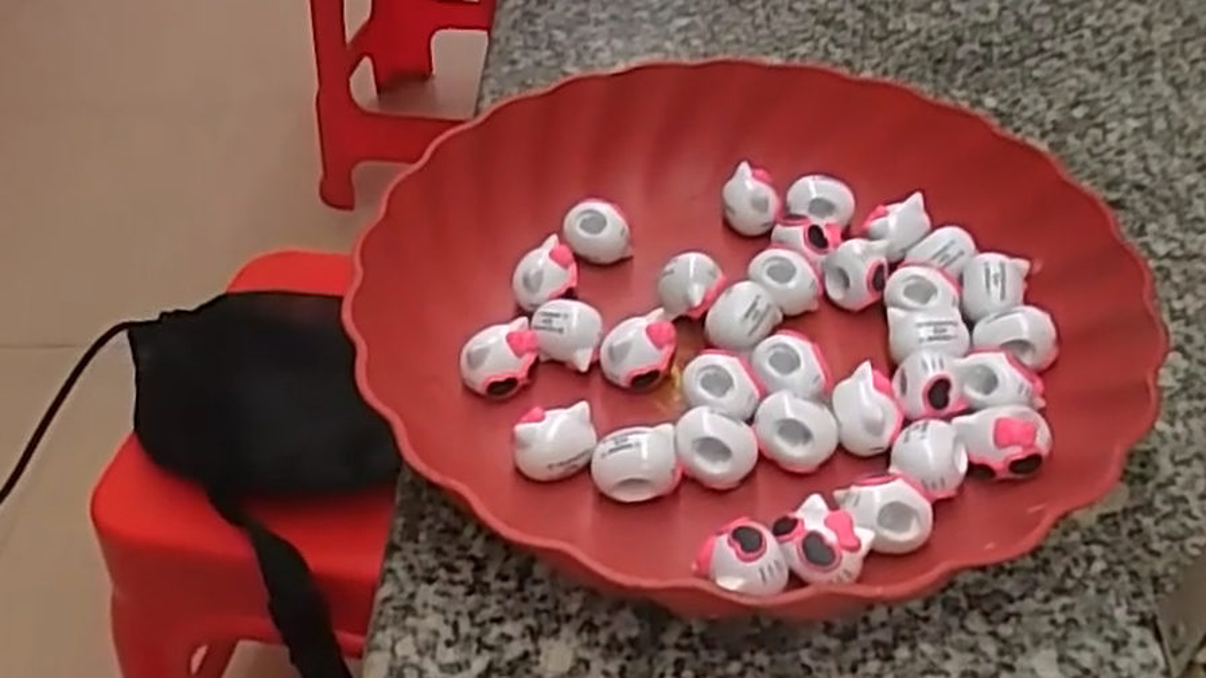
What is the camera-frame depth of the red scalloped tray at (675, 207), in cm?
35.1
